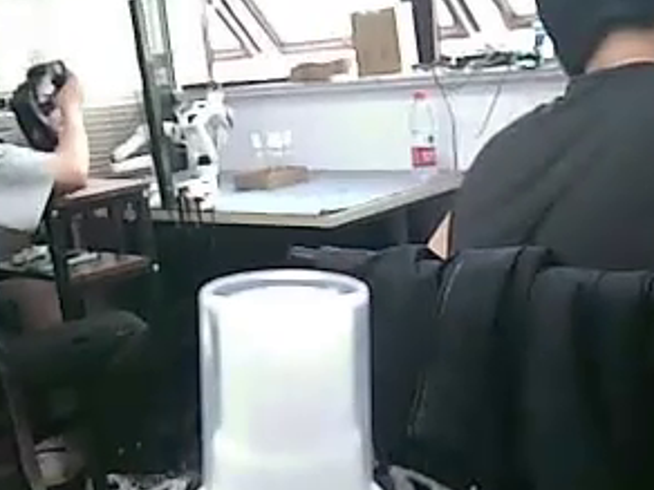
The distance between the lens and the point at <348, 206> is 7.2 ft.
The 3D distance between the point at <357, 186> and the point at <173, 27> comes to 4.4 ft.
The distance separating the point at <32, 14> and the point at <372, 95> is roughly 3.9 ft.
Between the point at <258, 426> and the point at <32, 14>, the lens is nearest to the point at <258, 426>.
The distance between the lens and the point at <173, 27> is 11.6 ft.
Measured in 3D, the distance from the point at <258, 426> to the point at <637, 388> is 2.1 ft.
